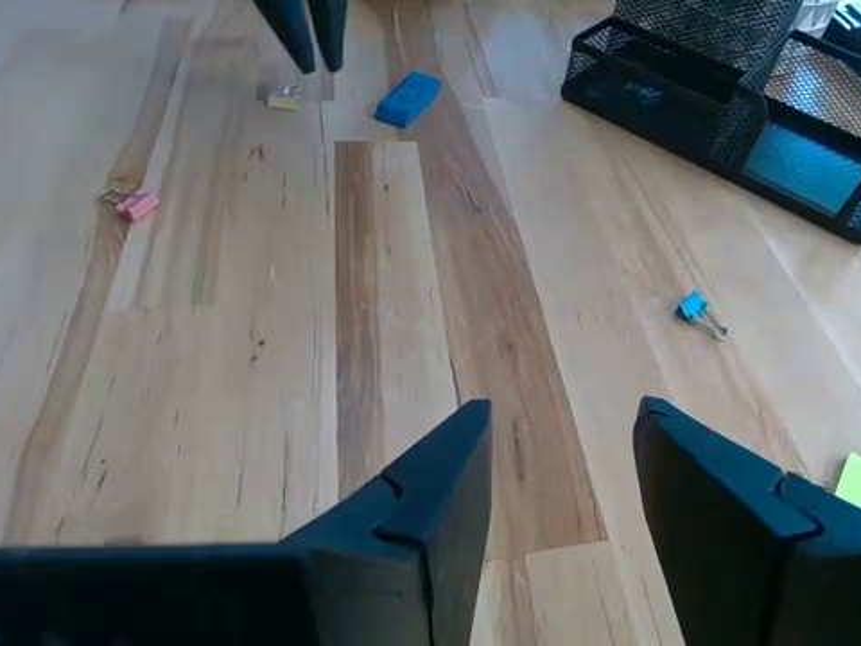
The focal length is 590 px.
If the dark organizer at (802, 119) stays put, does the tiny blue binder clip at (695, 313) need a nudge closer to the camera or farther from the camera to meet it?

Farther.

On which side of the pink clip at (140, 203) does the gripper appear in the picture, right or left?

Right.

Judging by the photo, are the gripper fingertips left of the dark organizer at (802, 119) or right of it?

Left.

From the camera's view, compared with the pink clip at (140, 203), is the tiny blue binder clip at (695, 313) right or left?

Right.

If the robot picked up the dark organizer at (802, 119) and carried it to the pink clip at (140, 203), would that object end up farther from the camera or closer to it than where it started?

Closer.

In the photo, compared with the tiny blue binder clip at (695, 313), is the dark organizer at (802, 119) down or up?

Up.

